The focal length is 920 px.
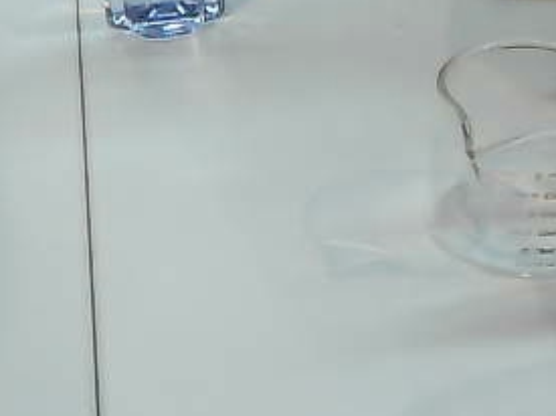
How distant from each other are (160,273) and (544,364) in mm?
123

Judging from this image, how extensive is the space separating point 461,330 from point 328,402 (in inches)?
1.98

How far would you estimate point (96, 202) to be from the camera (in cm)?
34.3

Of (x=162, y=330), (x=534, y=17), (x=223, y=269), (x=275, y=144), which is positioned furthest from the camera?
(x=534, y=17)

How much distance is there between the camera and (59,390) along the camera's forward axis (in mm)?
267

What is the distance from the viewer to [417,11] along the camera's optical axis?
461 millimetres

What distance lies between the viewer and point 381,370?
10.70 inches

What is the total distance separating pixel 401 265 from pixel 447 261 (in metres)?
0.015

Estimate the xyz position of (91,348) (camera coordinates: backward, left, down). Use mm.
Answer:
(-281, 58, 44)

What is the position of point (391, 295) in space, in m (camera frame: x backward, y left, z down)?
(-0.298, -0.036, 0.028)

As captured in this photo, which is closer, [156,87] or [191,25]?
[156,87]

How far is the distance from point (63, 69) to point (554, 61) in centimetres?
22.1

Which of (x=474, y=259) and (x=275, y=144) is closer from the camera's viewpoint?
(x=474, y=259)

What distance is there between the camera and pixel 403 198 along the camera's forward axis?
33.8 cm

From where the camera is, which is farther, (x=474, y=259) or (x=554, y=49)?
(x=554, y=49)

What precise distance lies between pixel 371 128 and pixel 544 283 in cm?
10.7

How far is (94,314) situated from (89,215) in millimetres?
54

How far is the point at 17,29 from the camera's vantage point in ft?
1.529

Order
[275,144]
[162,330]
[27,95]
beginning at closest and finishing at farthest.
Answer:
[162,330] < [275,144] < [27,95]

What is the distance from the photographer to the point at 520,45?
42.9cm

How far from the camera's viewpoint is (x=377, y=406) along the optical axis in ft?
0.855

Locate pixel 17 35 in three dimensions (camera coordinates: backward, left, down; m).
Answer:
(-0.459, 0.132, -0.088)

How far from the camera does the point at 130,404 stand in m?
0.262
